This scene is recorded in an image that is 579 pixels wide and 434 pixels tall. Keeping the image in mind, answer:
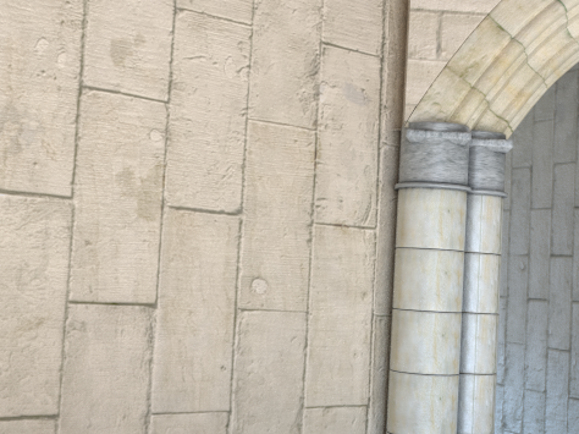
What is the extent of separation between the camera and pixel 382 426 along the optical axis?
4.23 m

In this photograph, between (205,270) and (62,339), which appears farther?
(205,270)

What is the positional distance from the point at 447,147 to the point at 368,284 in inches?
24.0

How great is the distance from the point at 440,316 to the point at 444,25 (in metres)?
1.11

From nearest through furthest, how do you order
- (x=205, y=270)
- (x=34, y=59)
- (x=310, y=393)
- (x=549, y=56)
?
1. (x=34, y=59)
2. (x=205, y=270)
3. (x=310, y=393)
4. (x=549, y=56)

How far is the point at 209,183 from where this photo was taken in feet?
12.2

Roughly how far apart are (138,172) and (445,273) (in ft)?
4.06

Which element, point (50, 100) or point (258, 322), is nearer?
point (50, 100)

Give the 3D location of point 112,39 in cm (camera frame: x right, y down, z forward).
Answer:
(-57, -57, 348)

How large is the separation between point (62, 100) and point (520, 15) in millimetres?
1820

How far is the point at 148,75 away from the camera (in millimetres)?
3564

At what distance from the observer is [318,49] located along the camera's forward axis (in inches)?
159

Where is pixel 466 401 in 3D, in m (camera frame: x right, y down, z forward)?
(0.68, 0.70, 4.16)

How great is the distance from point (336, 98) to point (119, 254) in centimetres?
110

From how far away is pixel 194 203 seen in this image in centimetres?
368

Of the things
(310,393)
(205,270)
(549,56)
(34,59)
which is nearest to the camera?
(34,59)

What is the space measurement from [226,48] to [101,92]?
53 cm

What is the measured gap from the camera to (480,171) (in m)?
4.20

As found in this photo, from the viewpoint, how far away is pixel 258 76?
3855mm

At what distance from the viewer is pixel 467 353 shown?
164 inches

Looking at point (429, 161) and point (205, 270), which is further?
point (429, 161)

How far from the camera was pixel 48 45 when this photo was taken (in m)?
3.34

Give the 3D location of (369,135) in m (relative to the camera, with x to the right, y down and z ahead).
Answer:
(0.31, -0.32, 4.20)
